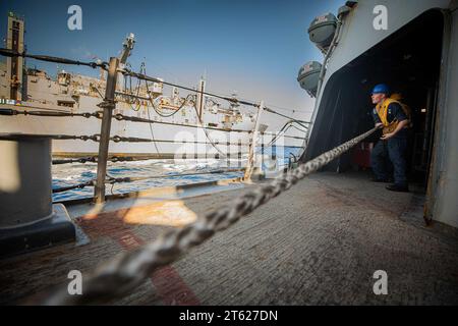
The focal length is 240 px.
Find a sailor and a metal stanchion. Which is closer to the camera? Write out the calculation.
Sailor: at (390, 138), depth ≈ 363.0 cm
Metal stanchion: at (106, 130), depth ≈ 219.8 cm
Depths: 219.8 < 363.0
Closer: metal stanchion
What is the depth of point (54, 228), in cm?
163.6
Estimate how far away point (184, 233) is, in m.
0.891
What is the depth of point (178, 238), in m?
0.881
